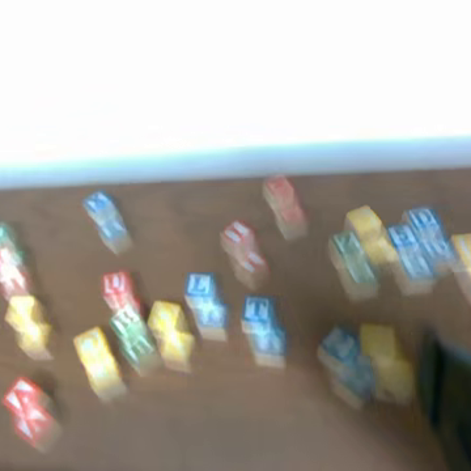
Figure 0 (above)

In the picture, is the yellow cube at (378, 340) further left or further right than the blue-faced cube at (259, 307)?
Right
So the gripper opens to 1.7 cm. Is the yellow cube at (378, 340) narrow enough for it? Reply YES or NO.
NO
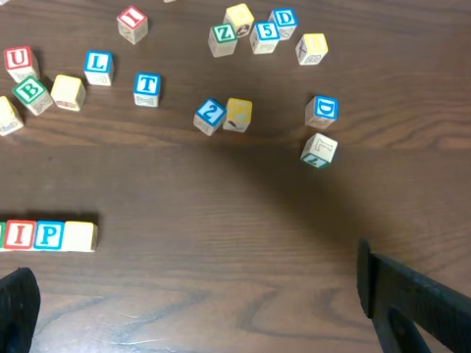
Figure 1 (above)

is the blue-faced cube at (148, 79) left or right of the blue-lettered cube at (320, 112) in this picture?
Left
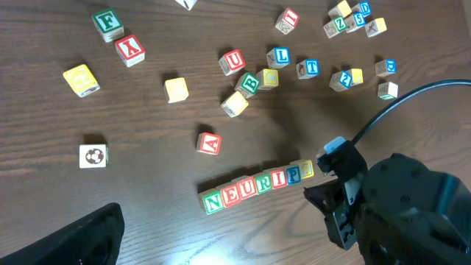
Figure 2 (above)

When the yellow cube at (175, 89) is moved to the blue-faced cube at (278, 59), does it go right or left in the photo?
Right
